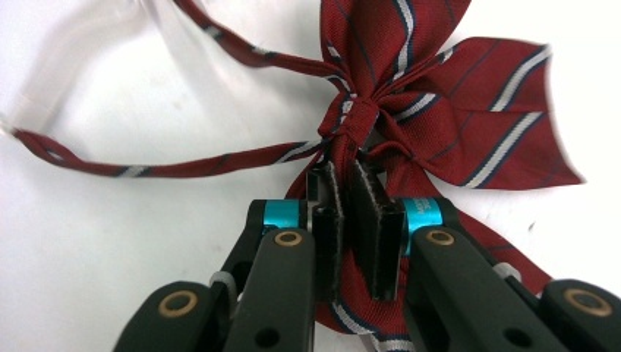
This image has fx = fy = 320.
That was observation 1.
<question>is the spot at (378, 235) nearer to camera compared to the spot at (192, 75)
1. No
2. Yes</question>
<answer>2. Yes</answer>
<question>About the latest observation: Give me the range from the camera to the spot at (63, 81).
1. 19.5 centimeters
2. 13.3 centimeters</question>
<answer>2. 13.3 centimeters</answer>
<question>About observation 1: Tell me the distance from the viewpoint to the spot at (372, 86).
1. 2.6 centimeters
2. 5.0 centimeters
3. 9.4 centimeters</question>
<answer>3. 9.4 centimeters</answer>
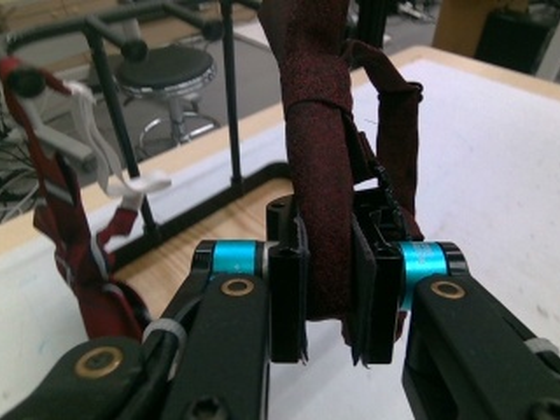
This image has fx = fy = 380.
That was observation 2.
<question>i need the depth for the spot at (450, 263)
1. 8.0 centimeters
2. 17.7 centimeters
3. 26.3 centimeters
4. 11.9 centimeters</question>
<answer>1. 8.0 centimeters</answer>
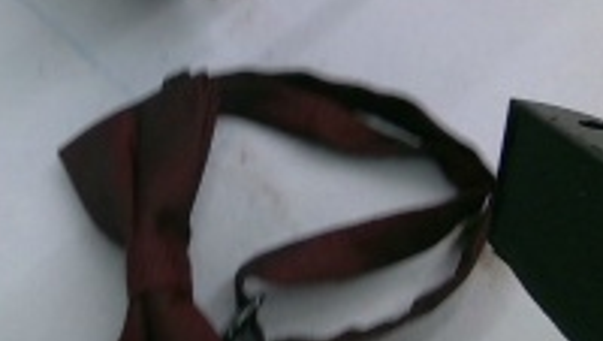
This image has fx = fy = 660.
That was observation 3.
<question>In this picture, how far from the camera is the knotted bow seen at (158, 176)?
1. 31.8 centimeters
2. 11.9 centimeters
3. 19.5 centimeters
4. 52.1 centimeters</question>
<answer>3. 19.5 centimeters</answer>
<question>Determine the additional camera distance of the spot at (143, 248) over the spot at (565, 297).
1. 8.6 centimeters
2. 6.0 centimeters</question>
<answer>1. 8.6 centimeters</answer>
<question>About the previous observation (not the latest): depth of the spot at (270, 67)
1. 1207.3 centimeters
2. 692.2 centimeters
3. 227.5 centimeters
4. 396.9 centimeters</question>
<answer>3. 227.5 centimeters</answer>
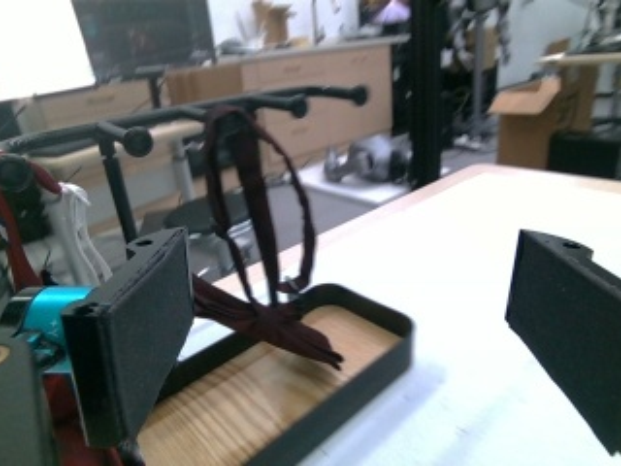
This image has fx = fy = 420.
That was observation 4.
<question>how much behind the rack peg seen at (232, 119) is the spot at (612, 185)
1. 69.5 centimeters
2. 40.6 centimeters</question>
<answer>2. 40.6 centimeters</answer>
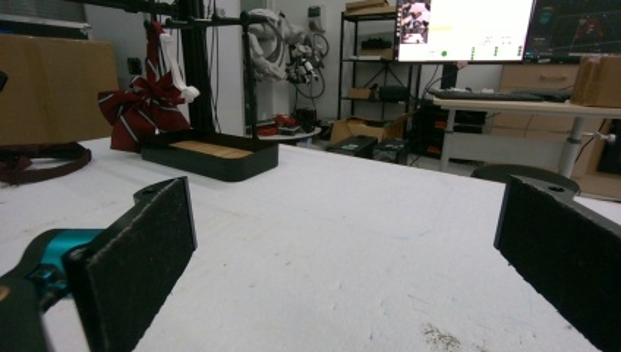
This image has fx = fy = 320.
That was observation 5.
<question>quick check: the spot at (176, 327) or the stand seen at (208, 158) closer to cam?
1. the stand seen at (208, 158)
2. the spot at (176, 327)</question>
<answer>2. the spot at (176, 327)</answer>
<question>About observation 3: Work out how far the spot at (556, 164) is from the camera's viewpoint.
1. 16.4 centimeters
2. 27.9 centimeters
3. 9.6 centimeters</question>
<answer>3. 9.6 centimeters</answer>
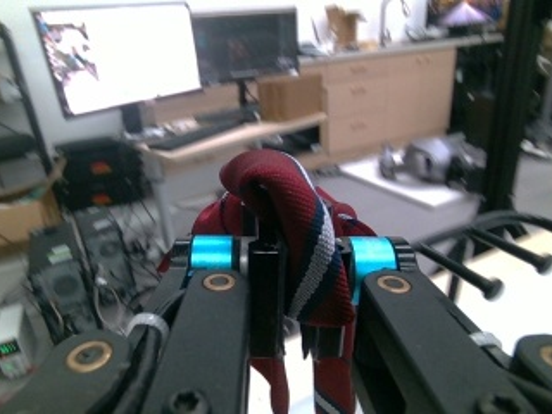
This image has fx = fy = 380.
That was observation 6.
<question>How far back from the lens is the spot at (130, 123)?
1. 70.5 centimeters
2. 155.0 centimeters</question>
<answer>2. 155.0 centimeters</answer>
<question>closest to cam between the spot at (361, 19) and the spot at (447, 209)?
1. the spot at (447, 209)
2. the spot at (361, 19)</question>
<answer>1. the spot at (447, 209)</answer>
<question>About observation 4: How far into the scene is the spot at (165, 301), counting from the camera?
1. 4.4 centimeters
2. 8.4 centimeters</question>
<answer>2. 8.4 centimeters</answer>
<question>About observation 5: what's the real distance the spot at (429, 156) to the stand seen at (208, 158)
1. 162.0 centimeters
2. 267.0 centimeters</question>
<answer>2. 267.0 centimeters</answer>
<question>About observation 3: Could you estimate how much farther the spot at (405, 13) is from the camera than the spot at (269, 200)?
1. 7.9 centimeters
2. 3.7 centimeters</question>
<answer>2. 3.7 centimeters</answer>
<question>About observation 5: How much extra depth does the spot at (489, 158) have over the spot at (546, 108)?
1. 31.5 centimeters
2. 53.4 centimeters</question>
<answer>2. 53.4 centimeters</answer>
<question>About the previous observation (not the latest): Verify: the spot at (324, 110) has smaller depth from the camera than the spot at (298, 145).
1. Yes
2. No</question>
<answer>2. No</answer>
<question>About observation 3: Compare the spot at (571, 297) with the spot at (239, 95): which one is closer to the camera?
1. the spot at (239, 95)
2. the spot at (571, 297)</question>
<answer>2. the spot at (571, 297)</answer>
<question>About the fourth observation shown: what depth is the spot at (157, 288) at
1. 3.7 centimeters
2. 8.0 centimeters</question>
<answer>2. 8.0 centimeters</answer>
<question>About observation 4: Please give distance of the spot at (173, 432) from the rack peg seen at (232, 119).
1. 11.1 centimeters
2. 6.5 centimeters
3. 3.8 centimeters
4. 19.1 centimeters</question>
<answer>4. 19.1 centimeters</answer>
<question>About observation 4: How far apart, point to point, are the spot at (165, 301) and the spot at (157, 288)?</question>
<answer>0.5 centimeters</answer>
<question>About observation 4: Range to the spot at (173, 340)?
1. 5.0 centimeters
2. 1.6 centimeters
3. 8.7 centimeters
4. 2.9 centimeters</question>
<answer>3. 8.7 centimeters</answer>
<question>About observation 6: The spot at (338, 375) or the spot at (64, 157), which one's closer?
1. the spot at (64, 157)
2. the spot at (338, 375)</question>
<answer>2. the spot at (338, 375)</answer>
